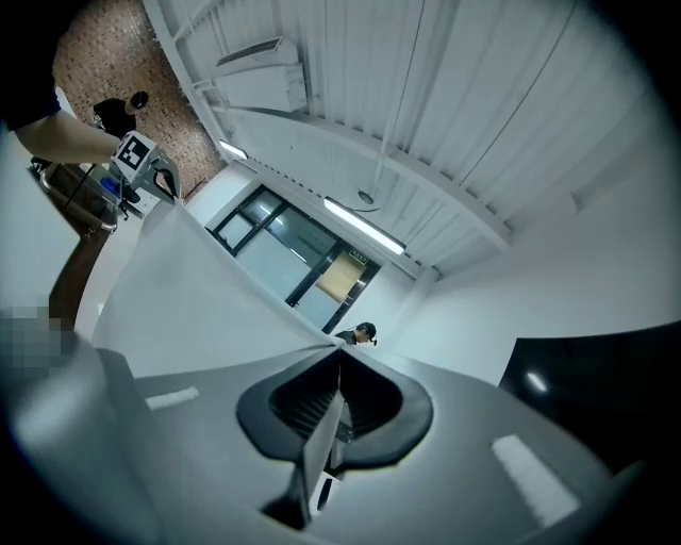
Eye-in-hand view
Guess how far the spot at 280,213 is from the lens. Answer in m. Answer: 3.363 m
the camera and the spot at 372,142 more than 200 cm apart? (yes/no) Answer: No
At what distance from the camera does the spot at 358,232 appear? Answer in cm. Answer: 275.0 cm
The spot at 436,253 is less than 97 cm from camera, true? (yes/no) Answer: No
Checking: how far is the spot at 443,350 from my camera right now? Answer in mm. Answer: 1109 mm
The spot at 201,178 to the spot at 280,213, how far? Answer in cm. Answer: 251.4 cm
